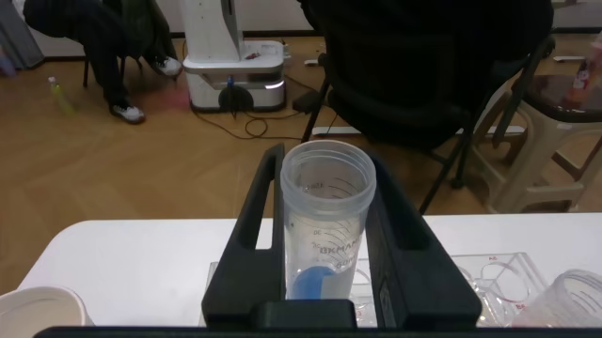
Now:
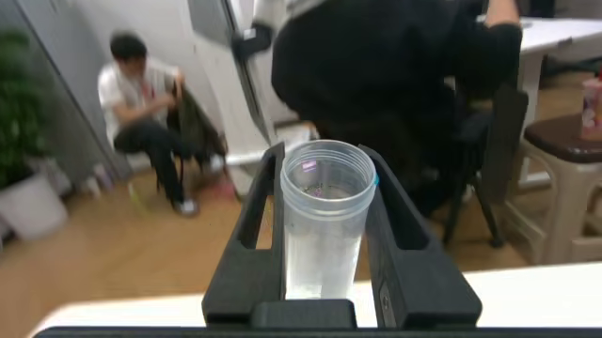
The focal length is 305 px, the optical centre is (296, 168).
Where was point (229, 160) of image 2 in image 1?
[188, 66]
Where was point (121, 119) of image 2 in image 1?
out of view
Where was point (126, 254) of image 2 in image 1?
[52, 160]
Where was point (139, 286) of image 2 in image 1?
[77, 198]
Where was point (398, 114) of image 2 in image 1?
[452, 38]
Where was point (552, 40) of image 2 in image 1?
out of view
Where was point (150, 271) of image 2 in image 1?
[89, 182]
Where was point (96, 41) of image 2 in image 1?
out of view
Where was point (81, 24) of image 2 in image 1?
out of view
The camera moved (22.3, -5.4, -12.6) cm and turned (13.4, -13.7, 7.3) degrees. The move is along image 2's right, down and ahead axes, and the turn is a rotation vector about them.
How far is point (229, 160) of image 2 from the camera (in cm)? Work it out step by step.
Match in image 1: (188, 66)
Lens distortion: small
With the camera's turn undone = (188, 66) rotated by (-13.4, 13.7, -7.3) degrees = (261, 153)
Shift in x = 261 − 229 = 32 px
Pixels from centre = 261 − 296 = -35 px
Depth = (focal length × move right − pixels from centre × move ahead) ÷ shift = (305 × 22.3 − (-35) × (-12.6)) ÷ 32 = (6801.5 − 441) ÷ 32 = 6360.5 ÷ 32 = 198.8 cm
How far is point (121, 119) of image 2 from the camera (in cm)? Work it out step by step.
Match in image 1: out of view, so can't triangulate
Depth by eye ≈ 191.9 cm
